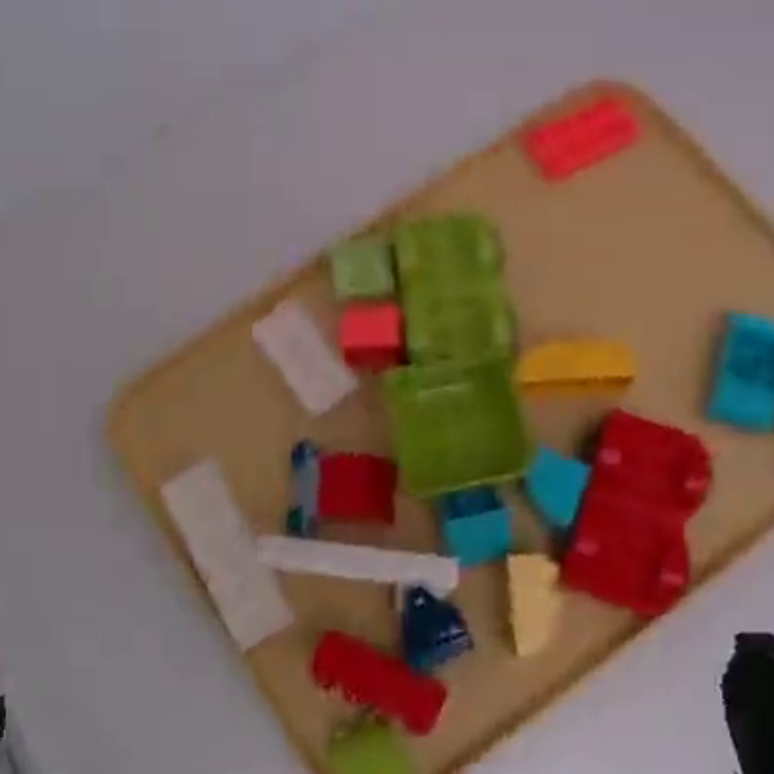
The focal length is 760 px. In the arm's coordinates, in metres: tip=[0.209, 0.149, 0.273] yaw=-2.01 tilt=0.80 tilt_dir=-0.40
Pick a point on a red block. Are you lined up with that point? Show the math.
Red block: at (382, 680)
Spot straight below the gripper: (392, 677)
Offset right in the image ~ -0.005 m
Offset up in the image ~ -0.001 m
Image right, in the arm's axes = (cos(yaw), sin(yaw)) = (cos(-2.01), sin(-2.01)) = (-0.425, -0.905)
Image up, in the arm's axes = (-sin(yaw), cos(yaw)) = (0.905, -0.425)
Move = offset right * image right + offset up * image up = -0.005 * (-0.425, -0.905) + (-0.001) * (0.905, -0.425) = (0.001, 0.005) m
Target = tip + move = (0.209, 0.149) + (0.001, 0.005) = (0.210, 0.154) m
Length of the move = sqrt(0.001**2 + 0.005**2) = 0.005 m
Lined up (within 0.02 m)? 0.005 < 0.02, so yes
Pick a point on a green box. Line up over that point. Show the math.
Green box: at (459, 430)
Spot straight below the gripper: (392, 677)
Offset right in the image ~ 0.036 m
Offset up in the image ~ 0.119 m
Image right, in the arm's axes = (cos(yaw), sin(yaw)) = (cos(-2.01), sin(-2.01)) = (-0.425, -0.905)
Image up, in the arm's axes = (-sin(yaw), cos(yaw)) = (0.905, -0.425)
Move = offset right * image right + offset up * image up = 0.036 * (-0.425, -0.905) + 0.119 * (0.905, -0.425) = (0.092, -0.083) m
Target = tip + move = (0.209, 0.149) + (0.092, -0.083) = (0.301, 0.066) m
Length of the move = sqrt(0.092**2 + (-0.083)**2) = 0.124 m
Lined up already (within 0.02 m)? 0.124 >= 0.02, so no
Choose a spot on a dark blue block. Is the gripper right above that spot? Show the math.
Dark blue block: at (436, 632)
Spot straight below the gripper: (392, 677)
Offset right in the image ~ 0.021 m
Offset up in the image ~ 0.021 m
Image right, in the arm's axes = (cos(yaw), sin(yaw)) = (cos(-2.01), sin(-2.01)) = (-0.425, -0.905)
Image up, in the arm's axes = (-sin(yaw), cos(yaw)) = (0.905, -0.425)
Move = offset right * image right + offset up * image up = 0.021 * (-0.425, -0.905) + 0.021 * (0.905, -0.425) = (0.010, -0.028) m
Target = tip + move = (0.209, 0.149) + (0.010, -0.028) = (0.219, 0.121) m
Length of the move = sqrt(0.010**2 + (-0.028)**2) = 0.030 m
Lined up (within 0.02 m)? 0.030 >= 0.02, so no
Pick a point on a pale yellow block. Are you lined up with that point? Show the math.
Pale yellow block: at (536, 603)
Spot straight below the gripper: (392, 677)
Offset right in the image ~ 0.069 m
Offset up in the image ~ 0.034 m
Image right, in the arm's axes = (cos(yaw), sin(yaw)) = (cos(-2.01), sin(-2.01)) = (-0.425, -0.905)
Image up, in the arm's axes = (-sin(yaw), cos(yaw)) = (0.905, -0.425)
Move = offset right * image right + offset up * image up = 0.069 * (-0.425, -0.905) + 0.034 * (0.905, -0.425) = (0.001, -0.077) m
Target = tip + move = (0.209, 0.149) + (0.001, -0.077) = (0.210, 0.072) m
Length of the move = sqrt(0.001**2 + (-0.077)**2) = 0.077 m
Lined up (within 0.02 m)? 0.077 >= 0.02, so no
